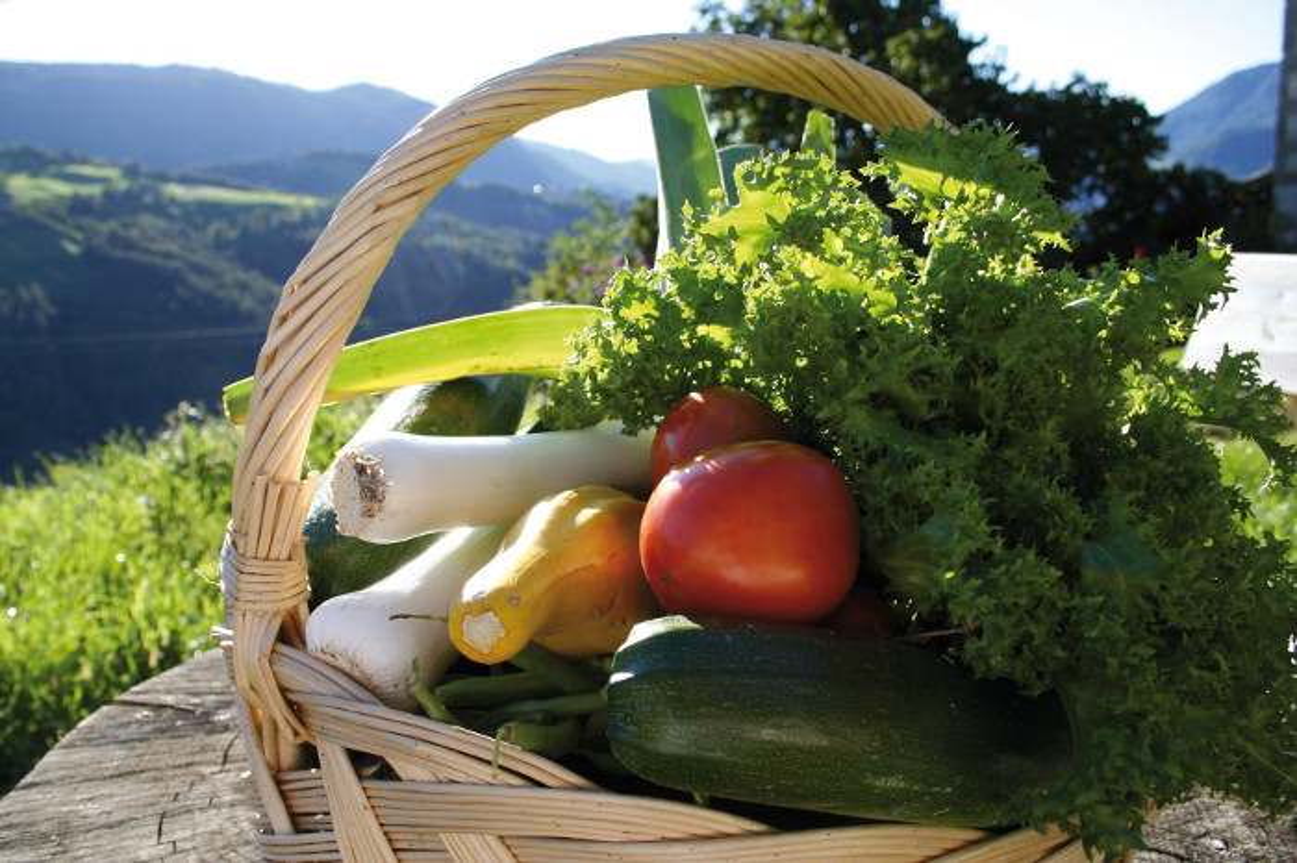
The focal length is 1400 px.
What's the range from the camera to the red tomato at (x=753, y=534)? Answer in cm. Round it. Roughly 49 centimetres
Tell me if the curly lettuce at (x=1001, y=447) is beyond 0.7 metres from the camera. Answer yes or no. No
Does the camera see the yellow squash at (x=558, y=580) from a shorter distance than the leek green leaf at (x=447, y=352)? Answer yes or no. Yes
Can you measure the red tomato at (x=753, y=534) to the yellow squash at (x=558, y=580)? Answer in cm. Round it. Roughly 8 centimetres
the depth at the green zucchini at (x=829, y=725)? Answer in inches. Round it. Roughly 18 inches
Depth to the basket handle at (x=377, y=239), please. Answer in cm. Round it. Roughly 52 centimetres
